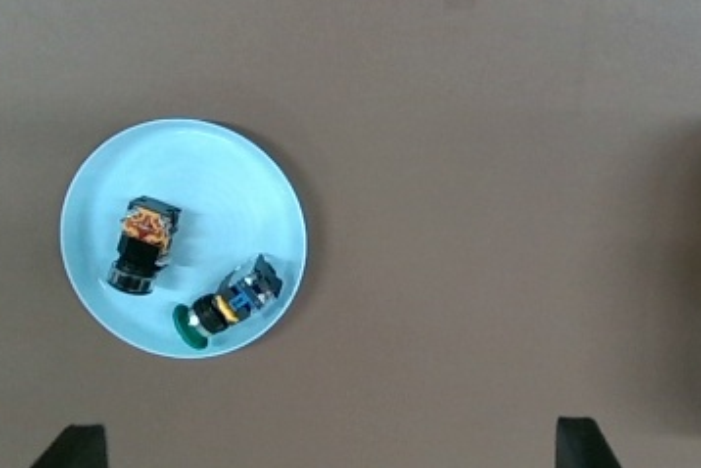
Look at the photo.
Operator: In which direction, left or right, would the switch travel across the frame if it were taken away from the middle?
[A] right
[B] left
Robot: [B] left
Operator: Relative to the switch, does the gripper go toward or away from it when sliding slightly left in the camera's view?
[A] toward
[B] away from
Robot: [A] toward
